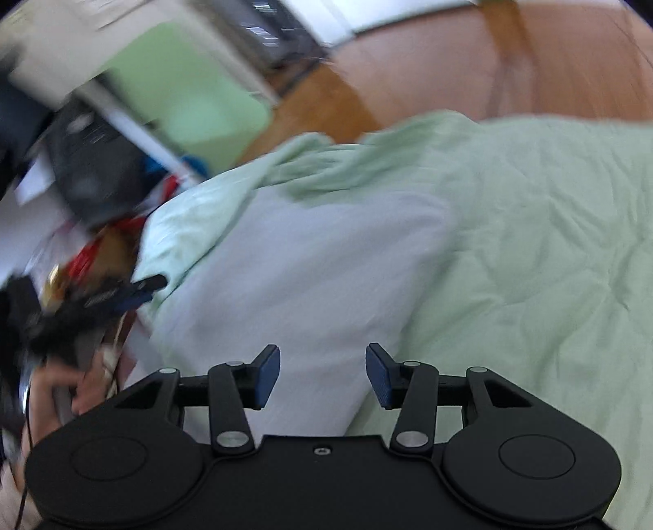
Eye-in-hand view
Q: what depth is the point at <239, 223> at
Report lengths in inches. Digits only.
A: 16.4
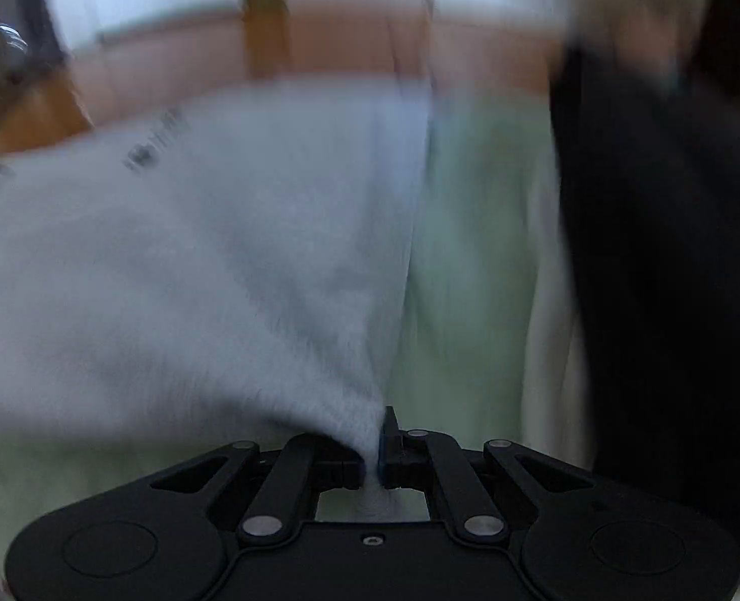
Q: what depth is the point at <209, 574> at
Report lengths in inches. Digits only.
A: 1.5
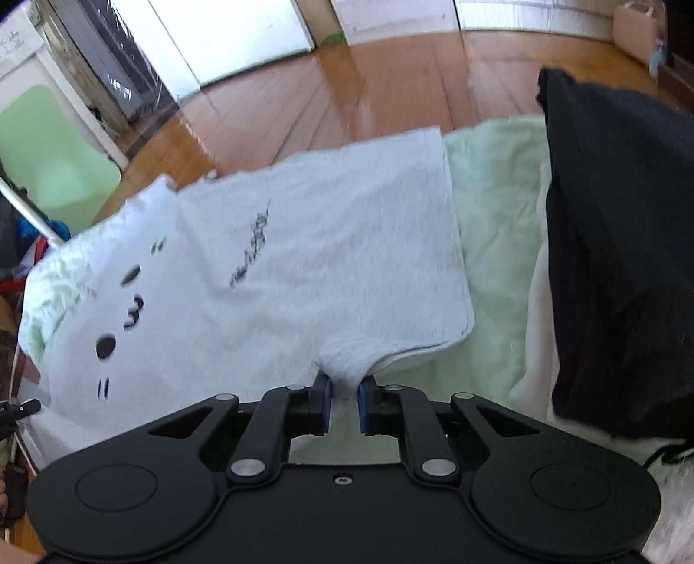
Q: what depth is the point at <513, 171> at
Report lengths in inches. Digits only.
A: 12.4
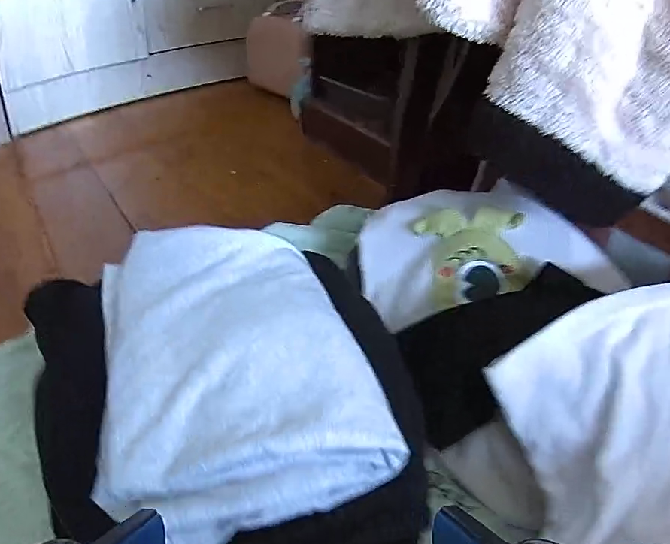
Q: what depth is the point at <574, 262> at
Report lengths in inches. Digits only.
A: 18.8
